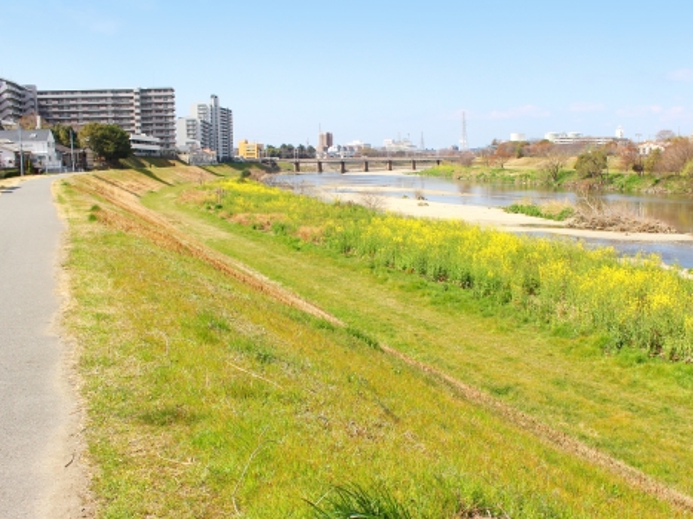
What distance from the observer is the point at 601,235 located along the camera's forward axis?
3738 centimetres

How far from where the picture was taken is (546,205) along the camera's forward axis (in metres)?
48.2

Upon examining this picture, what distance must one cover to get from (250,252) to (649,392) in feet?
57.1

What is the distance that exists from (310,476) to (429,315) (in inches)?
506

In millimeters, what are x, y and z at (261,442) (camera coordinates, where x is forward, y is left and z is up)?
(5684, 707, -1540)

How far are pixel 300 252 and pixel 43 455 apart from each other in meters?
21.1

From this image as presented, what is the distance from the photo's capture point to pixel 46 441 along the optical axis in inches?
229

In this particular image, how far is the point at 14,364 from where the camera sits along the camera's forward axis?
25.8ft

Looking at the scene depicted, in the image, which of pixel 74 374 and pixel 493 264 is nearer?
pixel 74 374

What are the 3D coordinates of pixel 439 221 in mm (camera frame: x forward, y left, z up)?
(30204, -4202, 1689)

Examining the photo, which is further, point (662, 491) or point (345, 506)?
point (662, 491)

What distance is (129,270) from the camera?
13.3 m

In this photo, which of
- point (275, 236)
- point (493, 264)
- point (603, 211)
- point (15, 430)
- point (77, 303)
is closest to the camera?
point (15, 430)

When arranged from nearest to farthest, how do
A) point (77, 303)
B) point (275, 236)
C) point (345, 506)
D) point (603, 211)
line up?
point (345, 506) → point (77, 303) → point (275, 236) → point (603, 211)

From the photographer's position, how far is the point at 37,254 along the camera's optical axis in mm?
15502

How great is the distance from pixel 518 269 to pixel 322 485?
1481cm

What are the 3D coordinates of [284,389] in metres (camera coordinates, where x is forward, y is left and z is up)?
(7.23, 0.66, -1.39)

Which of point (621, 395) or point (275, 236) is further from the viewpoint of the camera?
point (275, 236)

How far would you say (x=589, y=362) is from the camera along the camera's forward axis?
45.2ft

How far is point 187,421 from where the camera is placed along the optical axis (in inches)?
242

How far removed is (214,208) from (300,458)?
116 ft

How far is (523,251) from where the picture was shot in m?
20.4

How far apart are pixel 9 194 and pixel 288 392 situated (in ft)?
115
